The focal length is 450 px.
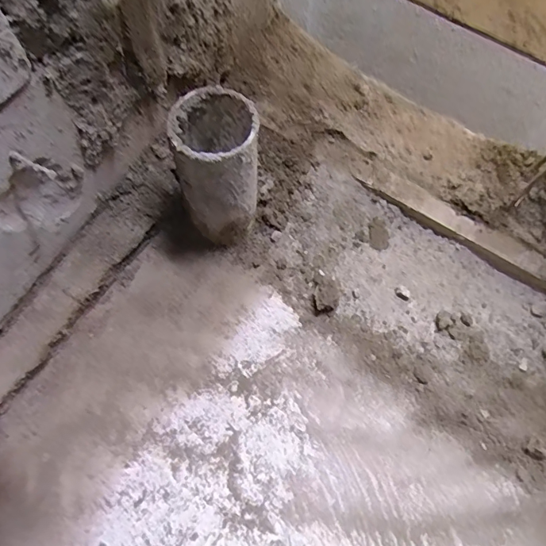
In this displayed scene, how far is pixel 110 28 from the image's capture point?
388mm

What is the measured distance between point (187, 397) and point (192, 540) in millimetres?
153

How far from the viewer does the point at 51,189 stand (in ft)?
1.506

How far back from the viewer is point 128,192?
22.36 inches

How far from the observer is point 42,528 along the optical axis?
49.0cm

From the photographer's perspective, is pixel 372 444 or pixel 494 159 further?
pixel 494 159

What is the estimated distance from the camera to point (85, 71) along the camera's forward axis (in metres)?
0.396

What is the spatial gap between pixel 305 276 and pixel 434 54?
1.429 metres

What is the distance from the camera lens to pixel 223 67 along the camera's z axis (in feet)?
1.959

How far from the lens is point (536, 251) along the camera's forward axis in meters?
0.596

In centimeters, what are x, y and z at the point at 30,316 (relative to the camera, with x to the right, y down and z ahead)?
(-28.4, 5.1, 53.0)

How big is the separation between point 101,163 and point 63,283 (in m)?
0.156

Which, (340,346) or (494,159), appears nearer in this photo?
(340,346)

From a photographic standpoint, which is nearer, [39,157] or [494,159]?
[39,157]

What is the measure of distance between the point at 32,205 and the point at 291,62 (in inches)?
16.36

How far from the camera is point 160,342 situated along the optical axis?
563mm

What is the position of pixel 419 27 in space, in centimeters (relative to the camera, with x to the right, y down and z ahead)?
(51.4, -86.3, 158.9)

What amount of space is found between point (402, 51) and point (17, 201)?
1.630m

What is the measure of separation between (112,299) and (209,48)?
0.335 metres

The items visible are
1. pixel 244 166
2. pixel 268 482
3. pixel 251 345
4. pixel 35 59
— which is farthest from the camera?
pixel 251 345

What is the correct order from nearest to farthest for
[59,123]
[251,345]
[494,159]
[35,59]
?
[35,59] < [59,123] < [251,345] < [494,159]

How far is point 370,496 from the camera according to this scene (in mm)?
516

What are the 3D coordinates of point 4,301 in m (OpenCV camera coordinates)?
(-0.282, 0.030, 0.475)
